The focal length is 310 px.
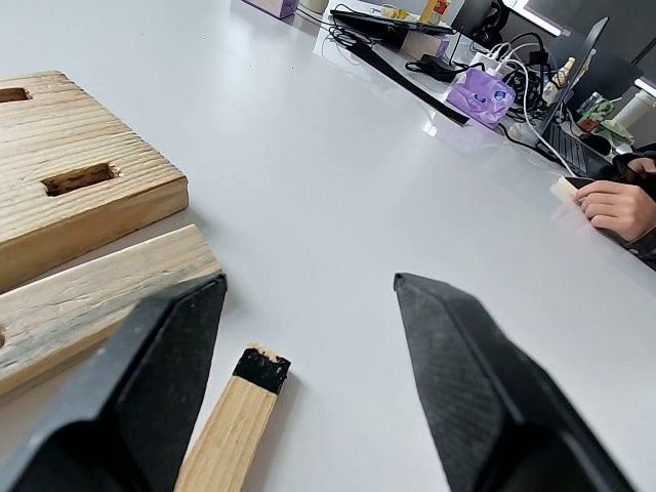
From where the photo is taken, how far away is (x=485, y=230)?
0.345 metres

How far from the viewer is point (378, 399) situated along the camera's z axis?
176 millimetres

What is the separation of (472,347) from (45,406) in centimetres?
15.7

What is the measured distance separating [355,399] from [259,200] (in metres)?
0.159

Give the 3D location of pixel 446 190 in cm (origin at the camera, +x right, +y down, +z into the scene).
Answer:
(14.8, -8.8, 37.2)

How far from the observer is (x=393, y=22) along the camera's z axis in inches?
27.54

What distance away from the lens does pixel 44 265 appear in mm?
149

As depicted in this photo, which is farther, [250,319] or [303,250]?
[303,250]

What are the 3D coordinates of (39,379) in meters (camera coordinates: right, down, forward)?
(-0.113, 0.046, 0.123)

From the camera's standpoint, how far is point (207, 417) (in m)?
0.141

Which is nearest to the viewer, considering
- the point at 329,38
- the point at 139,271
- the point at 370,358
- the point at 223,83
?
the point at 139,271

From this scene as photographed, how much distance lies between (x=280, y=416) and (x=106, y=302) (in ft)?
0.310

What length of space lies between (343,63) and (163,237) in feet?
1.713

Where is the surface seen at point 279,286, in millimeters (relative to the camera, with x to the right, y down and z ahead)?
(-28, 15, 200)

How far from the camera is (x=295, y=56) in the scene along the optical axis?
18.78 inches

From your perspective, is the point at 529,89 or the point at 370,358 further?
the point at 529,89

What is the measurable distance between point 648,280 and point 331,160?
0.468m

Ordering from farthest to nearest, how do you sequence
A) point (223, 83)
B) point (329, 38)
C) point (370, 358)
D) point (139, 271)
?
point (329, 38)
point (223, 83)
point (370, 358)
point (139, 271)

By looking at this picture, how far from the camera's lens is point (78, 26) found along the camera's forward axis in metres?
0.308

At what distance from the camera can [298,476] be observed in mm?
140

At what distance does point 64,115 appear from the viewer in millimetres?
191

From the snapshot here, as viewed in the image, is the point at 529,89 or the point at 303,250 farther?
the point at 529,89

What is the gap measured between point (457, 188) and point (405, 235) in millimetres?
154
